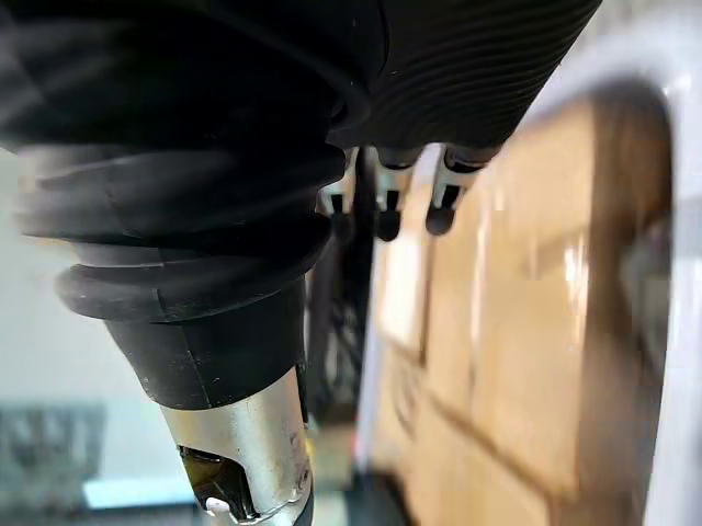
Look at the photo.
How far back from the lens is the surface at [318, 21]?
4.5 centimeters

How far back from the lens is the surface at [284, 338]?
7.1 centimeters

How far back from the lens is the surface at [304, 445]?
9.3 centimeters

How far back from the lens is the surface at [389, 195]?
15.0 centimeters

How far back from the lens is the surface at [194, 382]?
6.6 centimeters

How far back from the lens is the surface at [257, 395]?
7.3 centimeters

